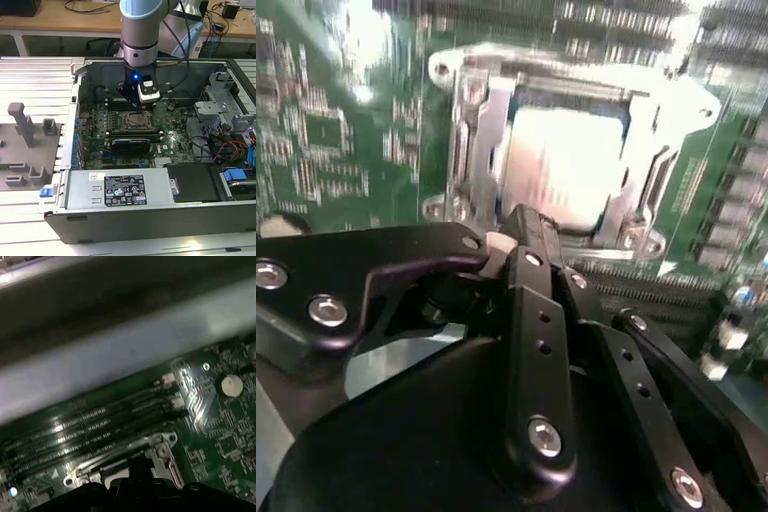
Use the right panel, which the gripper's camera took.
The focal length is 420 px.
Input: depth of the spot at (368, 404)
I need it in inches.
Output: approximately 2.5 in
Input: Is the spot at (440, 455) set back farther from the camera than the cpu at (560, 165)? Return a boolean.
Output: false
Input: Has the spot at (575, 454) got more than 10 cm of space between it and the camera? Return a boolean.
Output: false
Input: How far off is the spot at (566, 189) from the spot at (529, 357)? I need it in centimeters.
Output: approximately 9.7 cm
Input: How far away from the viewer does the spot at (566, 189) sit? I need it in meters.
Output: approximately 0.162 m
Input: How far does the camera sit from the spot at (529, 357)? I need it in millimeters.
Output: approximately 77 mm
